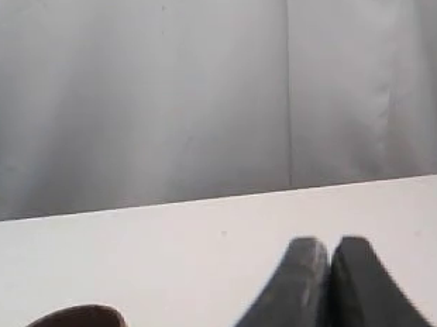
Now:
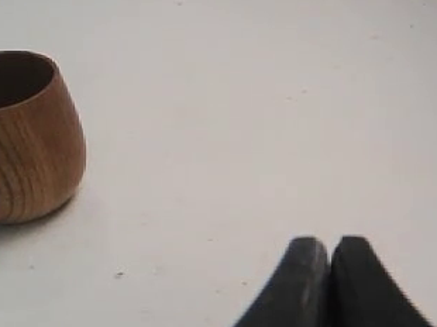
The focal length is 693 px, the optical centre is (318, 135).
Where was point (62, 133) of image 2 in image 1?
out of view
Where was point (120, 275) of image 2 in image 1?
out of view
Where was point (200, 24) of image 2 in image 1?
[249, 240]
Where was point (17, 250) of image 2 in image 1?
out of view
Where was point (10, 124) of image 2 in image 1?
out of view
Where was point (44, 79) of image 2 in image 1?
out of view
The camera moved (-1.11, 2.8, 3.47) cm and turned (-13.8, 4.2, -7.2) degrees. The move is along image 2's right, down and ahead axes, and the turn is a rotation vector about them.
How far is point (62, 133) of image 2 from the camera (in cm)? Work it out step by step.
Match in image 1: out of view, so can't triangulate
Depth by eye ≈ 37.3 cm
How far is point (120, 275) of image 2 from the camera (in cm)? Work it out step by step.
Match in image 1: out of view, so can't triangulate
Depth by eye ≈ 36.2 cm
